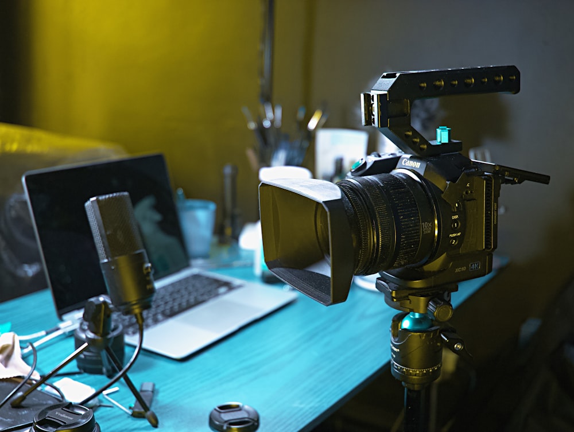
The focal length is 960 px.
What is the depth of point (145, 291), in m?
1.045
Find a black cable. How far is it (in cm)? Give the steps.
Position in the image: (126, 367)
Edge pixels: (82, 404), (142, 316)
Apparent span = sqrt((142 - 82)^2 + (404 - 316)^2) = 107 px
True span ≈ 11.2 cm
Distance from the camera = focal length * true span / apparent span = 960 * 11.2 / 107 = 100.5 cm
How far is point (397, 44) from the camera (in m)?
1.568
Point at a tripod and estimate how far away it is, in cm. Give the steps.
Position in the image: (102, 346)
Edge pixels: (89, 400), (108, 299)
Apparent span = sqrt((108 - 89)^2 + (400 - 299)^2) = 103 px
True span ≈ 11.2 cm
Distance from the camera = focal length * true span / apparent span = 960 * 11.2 / 103 = 104.4 cm
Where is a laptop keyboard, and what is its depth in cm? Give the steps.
Position in the image: (178, 299)
Edge pixels: (122, 325), (240, 281)
Apparent span = sqrt((240 - 122)^2 + (325 - 281)^2) = 126 px
True span ≈ 17.4 cm
Distance from the camera = focal length * true span / apparent span = 960 * 17.4 / 126 = 132.6 cm
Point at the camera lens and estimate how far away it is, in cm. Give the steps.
Position in the image: (390, 220)
Edge pixels: (376, 174), (403, 266)
Apparent span = sqrt((403 - 376)^2 + (266 - 174)^2) = 96 px
True span ≈ 9.6 cm
Distance from the camera = focal length * true span / apparent span = 960 * 9.6 / 96 = 96.0 cm
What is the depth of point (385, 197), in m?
0.962
